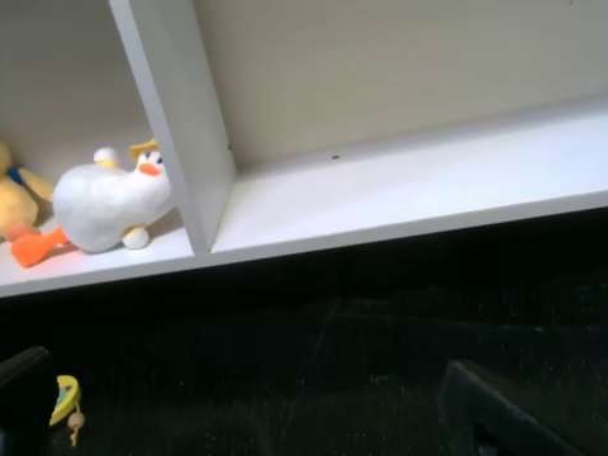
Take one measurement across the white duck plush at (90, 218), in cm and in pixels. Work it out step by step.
Actual size ≈ 7.4 cm
Edge pixels: (81, 166), (96, 251)
Size in pixels = √((96 − 81)² + (251 − 166)²) = 86 px
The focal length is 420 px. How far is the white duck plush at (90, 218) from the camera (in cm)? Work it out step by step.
Distance from the camera = focal length × actual size / size in pixels = 420 × 7.4 / 86 = 36.1 cm
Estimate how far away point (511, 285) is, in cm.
33.5
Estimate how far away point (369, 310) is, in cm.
35.0
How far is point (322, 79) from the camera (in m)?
0.451
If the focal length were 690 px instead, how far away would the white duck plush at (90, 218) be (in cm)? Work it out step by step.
Distance from the camera = focal length × actual size / size in pixels = 690 × 7.4 / 86 = 59.4 cm
